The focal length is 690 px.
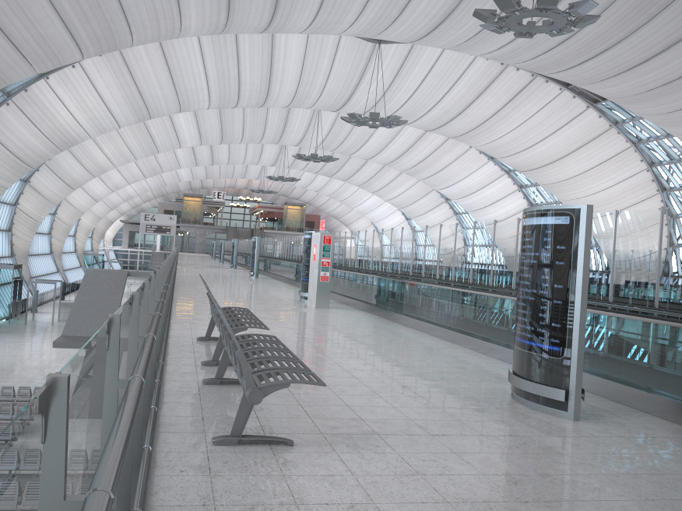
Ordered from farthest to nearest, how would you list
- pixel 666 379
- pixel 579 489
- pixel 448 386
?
pixel 448 386, pixel 666 379, pixel 579 489

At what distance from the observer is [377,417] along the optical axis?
5626mm

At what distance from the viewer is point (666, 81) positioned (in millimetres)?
32554

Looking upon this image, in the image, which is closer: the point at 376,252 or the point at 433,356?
the point at 433,356

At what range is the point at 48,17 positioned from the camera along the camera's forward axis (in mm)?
24841

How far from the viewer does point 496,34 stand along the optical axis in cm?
3151

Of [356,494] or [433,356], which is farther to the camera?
[433,356]

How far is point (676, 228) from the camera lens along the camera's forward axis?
8.68 metres

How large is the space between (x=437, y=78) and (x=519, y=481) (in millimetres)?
42624

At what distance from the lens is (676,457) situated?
16.5ft

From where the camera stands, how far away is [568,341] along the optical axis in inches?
239

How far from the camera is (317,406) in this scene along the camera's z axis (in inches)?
231

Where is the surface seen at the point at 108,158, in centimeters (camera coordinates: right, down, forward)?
(-2058, -862, 6085)

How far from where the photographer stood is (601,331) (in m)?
7.54

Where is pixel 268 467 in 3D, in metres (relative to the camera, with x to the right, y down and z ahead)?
(-0.43, 1.26, 4.12)

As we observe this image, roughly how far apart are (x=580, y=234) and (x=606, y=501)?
2678 millimetres

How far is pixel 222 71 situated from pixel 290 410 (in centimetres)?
3952

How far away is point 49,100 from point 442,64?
23.8 meters

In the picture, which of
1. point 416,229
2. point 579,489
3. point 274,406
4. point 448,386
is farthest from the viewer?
point 416,229

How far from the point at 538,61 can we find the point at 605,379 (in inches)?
1168

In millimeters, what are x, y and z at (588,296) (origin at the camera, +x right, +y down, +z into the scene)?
(3728, 620, 10422)

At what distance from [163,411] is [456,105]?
1739 inches

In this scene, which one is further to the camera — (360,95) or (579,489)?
(360,95)
